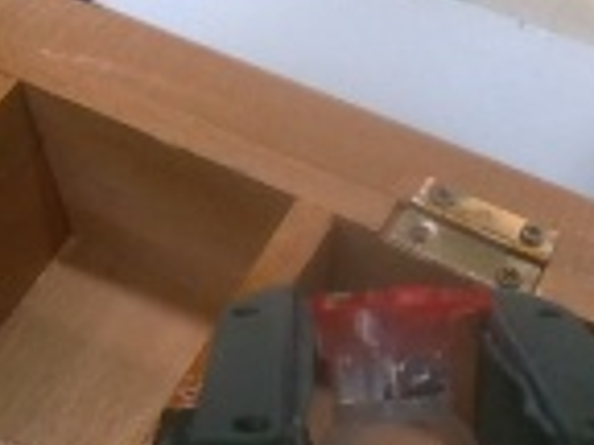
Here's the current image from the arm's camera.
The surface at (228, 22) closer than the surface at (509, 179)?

nope

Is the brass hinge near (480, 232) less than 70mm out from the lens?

nope

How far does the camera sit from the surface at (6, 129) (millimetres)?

165mm

